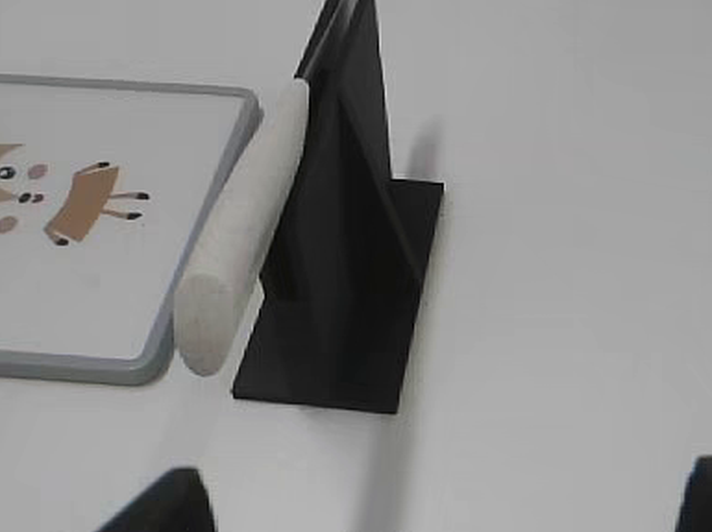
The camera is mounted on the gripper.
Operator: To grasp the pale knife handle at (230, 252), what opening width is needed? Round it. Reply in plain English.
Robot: 2 cm or so.
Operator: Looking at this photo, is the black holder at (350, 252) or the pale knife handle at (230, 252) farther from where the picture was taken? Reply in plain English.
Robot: Probably the black holder.
